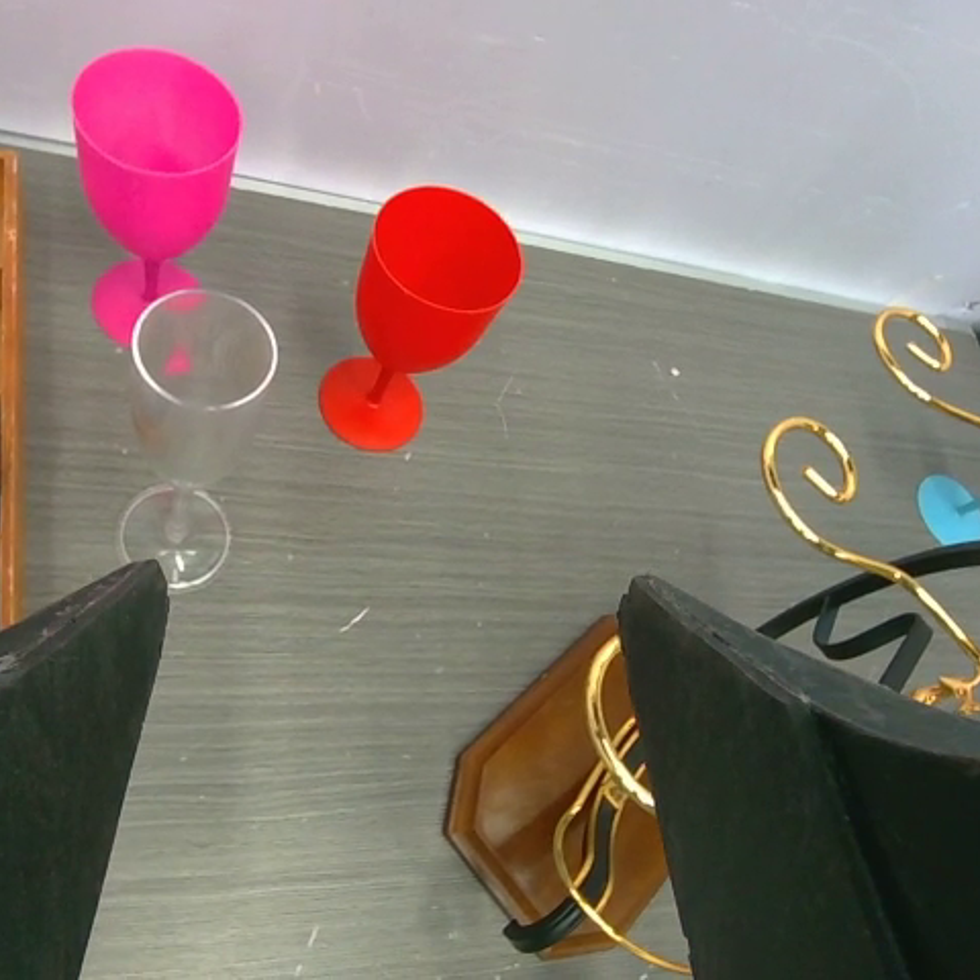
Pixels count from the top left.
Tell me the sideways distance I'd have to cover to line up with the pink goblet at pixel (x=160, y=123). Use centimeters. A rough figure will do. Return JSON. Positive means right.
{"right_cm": -13}
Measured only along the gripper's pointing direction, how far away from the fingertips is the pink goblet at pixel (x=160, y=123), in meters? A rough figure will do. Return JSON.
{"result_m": 0.36}
